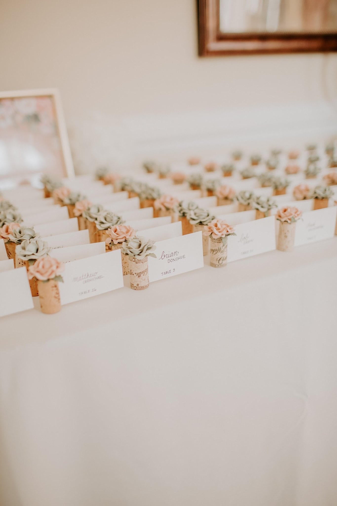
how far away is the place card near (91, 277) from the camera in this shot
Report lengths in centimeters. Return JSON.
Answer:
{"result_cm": 52.3}
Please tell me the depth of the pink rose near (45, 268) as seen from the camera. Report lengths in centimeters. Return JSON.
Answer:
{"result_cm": 47.7}
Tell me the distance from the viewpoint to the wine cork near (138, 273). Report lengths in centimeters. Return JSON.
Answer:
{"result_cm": 53.9}
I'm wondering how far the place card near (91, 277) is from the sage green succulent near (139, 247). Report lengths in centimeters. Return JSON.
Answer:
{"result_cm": 6.4}
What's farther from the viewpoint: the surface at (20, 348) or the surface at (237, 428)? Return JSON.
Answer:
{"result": "surface at (237, 428)"}
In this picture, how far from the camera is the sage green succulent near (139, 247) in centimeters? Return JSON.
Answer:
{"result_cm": 52.4}
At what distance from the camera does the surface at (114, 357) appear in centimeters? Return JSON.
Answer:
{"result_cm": 49.6}
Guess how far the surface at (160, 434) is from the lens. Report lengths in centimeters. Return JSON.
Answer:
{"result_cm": 54.2}
